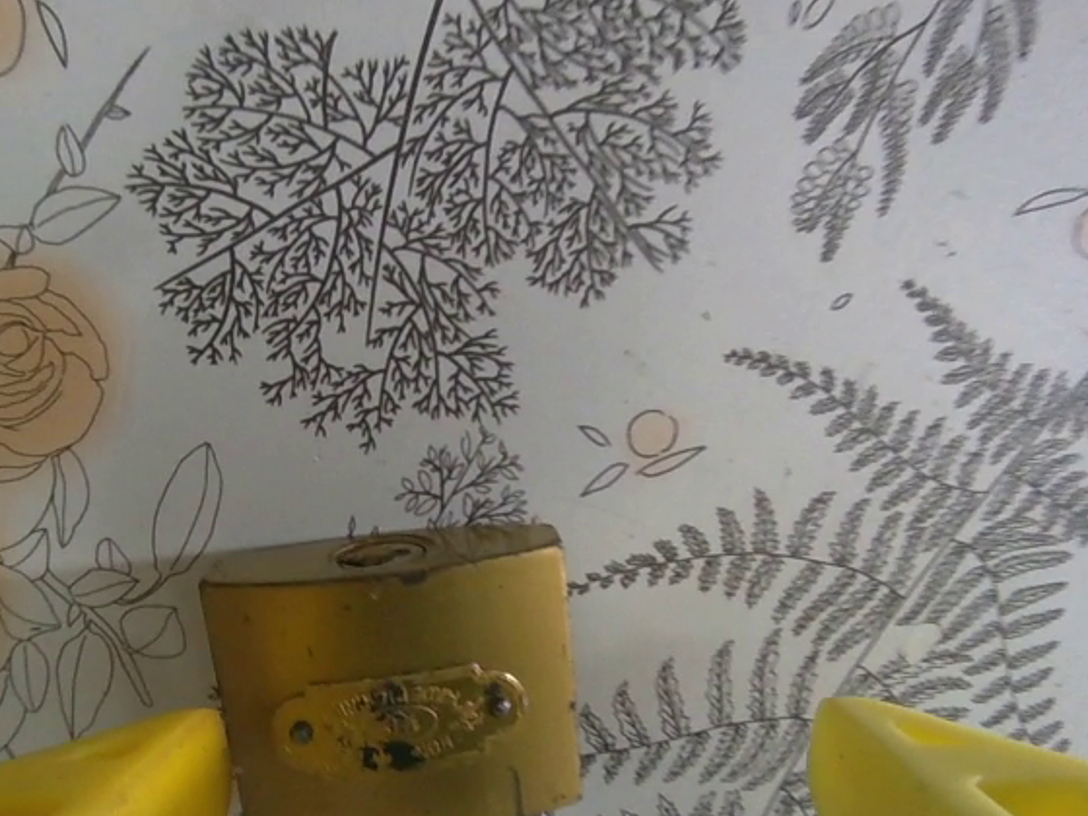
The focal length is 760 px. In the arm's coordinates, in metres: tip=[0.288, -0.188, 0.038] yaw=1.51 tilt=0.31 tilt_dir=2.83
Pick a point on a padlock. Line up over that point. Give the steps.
Padlock: at (393, 679)
Where the gripper would land: (516, 717)
Error right in the image ≈ -0.016 m
Error up in the image ≈ 0.007 m
Image right, in the arm's axes = (cos(yaw), sin(yaw)) = (cos(1.51), sin(1.51)) = (0.061, 0.998)
Image up, in the arm's axes = (-sin(yaw), cos(yaw)) = (-0.998, 0.061)
Move = error right · image right + error up · image up = -0.016 · (0.061, 0.998) + 0.007 · (-0.998, 0.061) = (-0.008, -0.016) m
Target = tip + move = (0.288, -0.188) + (-0.008, -0.016) = (0.280, -0.204) m
Length of the move = √((-0.008)² + (-0.016)²) = 0.018 m
Lined up before moving (within 0.02 m)? 0.018 < 0.02, so yes
